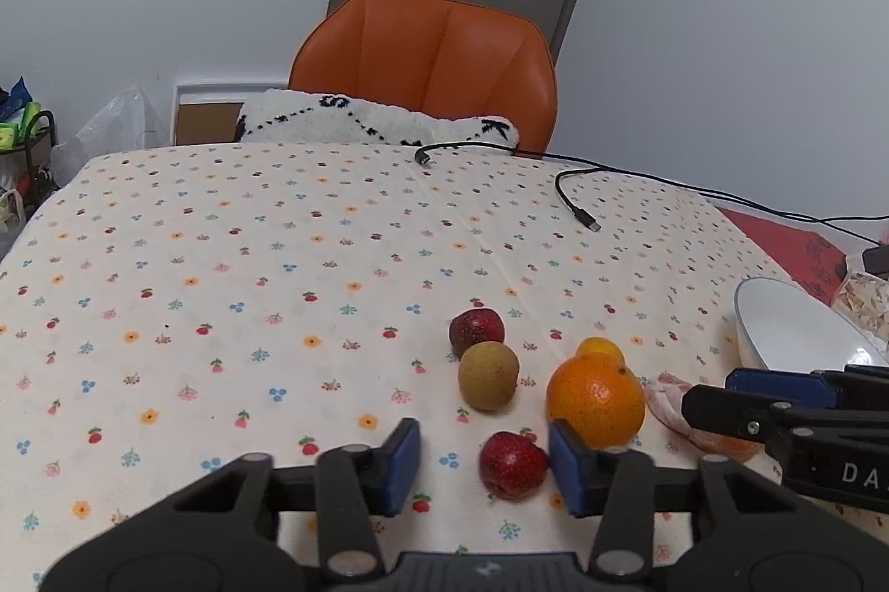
| the small red fruit at (513, 467) width (real) | 24 millimeters |
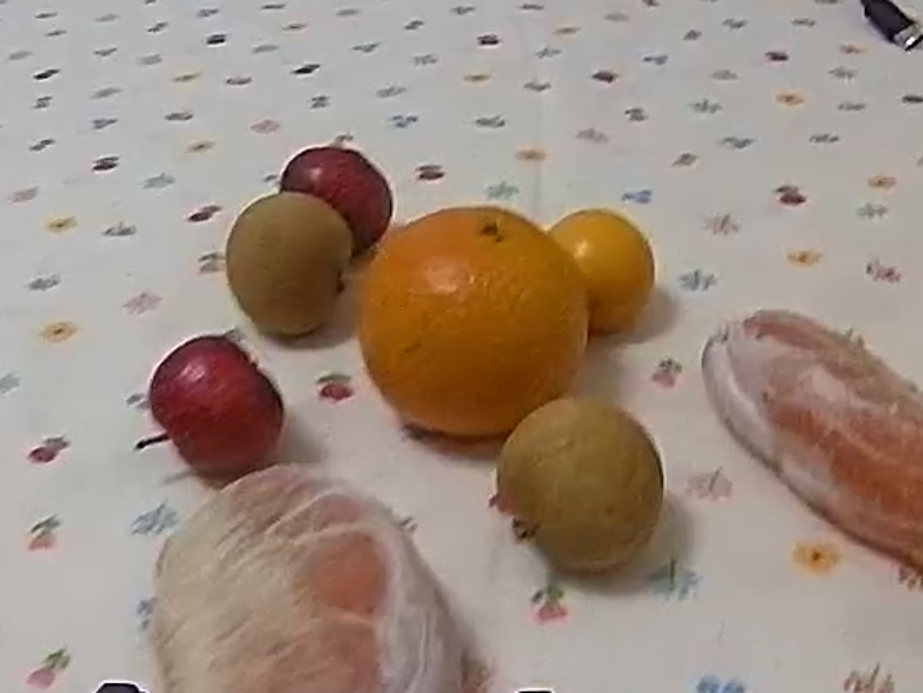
| the orange at (473, 315) width (real) | 40 millimeters |
